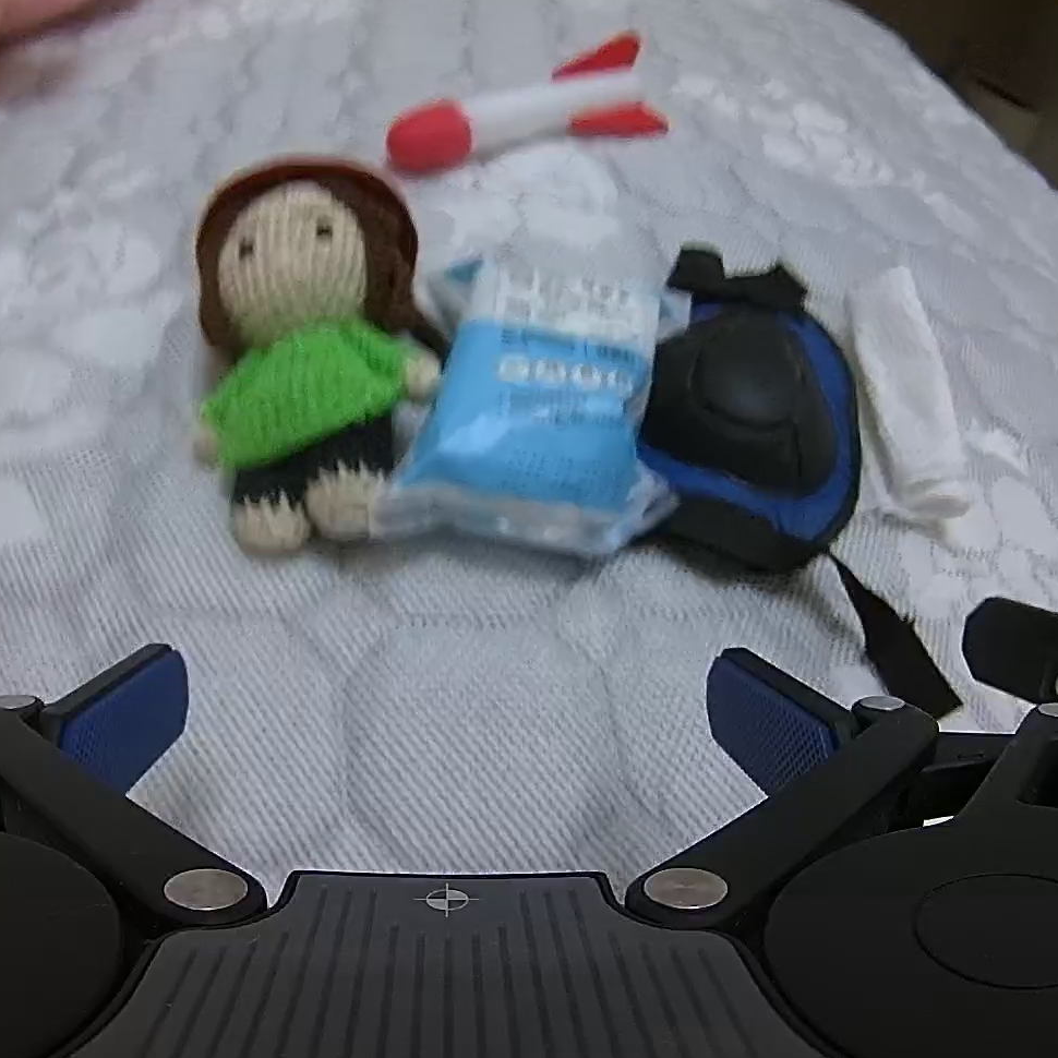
Is it the rolled white cloth located at column 909, row 401 or the blue tissue pack located at column 532, row 412 that's farther from the camera? -> the rolled white cloth
Do you know how wide the crochet doll located at column 305, row 347 is? -> 6.9 centimetres
Calculate the distance from the rolled white cloth located at column 909, row 401 to the crochet doll located at column 305, row 347. -> 21.7 centimetres
What's the range from the camera to the crochet doll located at column 305, row 347? -> 24.2 centimetres
